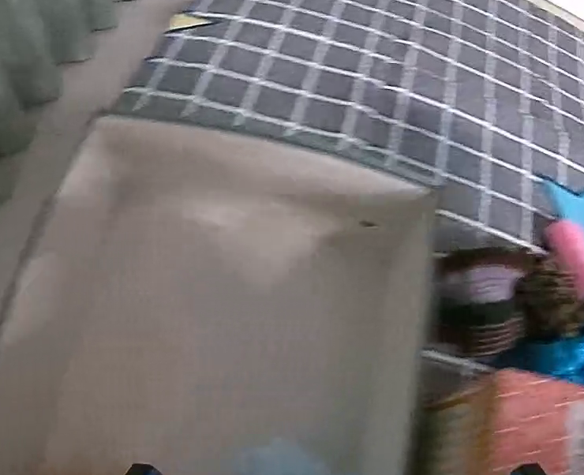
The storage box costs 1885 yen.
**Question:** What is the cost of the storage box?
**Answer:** The storage box costs 1885 yen.

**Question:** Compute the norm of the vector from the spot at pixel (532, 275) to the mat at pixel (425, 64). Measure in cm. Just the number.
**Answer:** 24.9

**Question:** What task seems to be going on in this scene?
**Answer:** Items beside an open box seem to be getting sorted or packed into it.

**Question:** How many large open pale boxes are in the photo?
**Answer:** One

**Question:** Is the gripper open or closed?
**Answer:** Open

